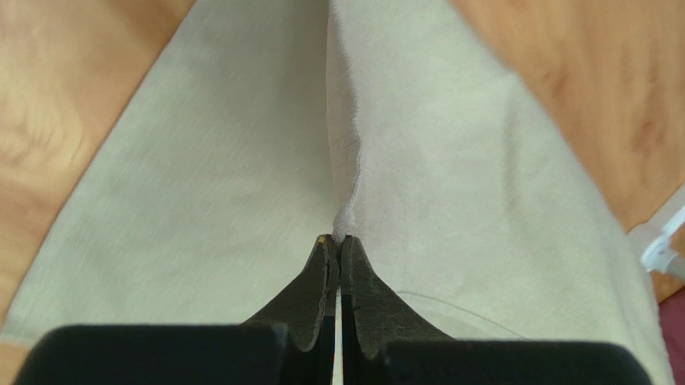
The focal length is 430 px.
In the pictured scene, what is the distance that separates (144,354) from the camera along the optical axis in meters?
0.032

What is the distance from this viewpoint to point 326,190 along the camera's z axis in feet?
0.943

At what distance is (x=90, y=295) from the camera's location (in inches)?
9.42

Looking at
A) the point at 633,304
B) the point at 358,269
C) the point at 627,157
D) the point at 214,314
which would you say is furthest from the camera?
the point at 633,304

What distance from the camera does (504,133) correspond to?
34.6 cm

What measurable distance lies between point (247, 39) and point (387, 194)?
148 millimetres

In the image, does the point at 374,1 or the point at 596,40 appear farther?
the point at 596,40

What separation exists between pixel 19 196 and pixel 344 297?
19.4cm

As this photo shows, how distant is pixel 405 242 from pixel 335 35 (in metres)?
0.171

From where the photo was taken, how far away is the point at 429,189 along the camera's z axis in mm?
333

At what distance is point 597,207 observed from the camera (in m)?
0.445

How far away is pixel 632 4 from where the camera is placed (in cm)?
36.3

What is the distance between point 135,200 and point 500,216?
0.295 metres

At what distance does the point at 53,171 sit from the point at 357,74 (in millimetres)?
173

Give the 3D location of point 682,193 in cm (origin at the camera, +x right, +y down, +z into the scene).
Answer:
(42.4, 0.1, 52.9)

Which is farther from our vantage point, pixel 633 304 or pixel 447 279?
pixel 633 304

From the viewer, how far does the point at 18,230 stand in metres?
0.210

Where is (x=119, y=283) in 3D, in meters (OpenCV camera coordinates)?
(-0.128, 0.052, 0.244)

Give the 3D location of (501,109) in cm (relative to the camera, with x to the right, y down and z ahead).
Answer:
(12.4, -6.5, 33.4)

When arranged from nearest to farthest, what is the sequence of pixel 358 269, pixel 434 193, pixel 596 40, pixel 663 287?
pixel 358 269 < pixel 434 193 < pixel 596 40 < pixel 663 287

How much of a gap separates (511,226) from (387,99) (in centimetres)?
18.9

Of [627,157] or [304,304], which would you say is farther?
[627,157]

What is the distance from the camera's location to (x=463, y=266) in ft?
1.264
